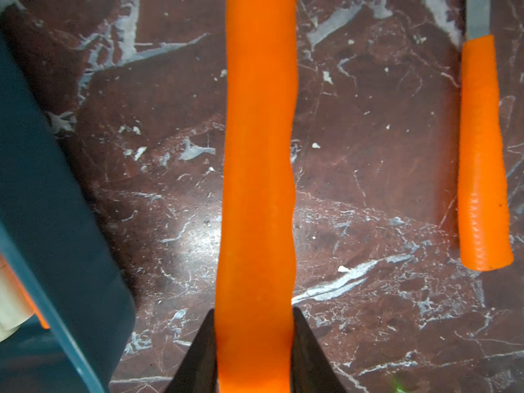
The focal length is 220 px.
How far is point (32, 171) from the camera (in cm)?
11.7
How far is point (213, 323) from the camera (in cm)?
8.2
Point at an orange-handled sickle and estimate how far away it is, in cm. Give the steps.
Pixel: (481, 199)
Edges: (468, 40), (488, 270)
Apparent size = sqrt((488 - 468)^2 + (270 - 40)^2) = 231 px
Actual size: about 14.4 cm
Distance = focal length * actual size / apparent size = 220 * 14.4 / 231 = 13.7 cm
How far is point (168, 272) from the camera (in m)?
0.188
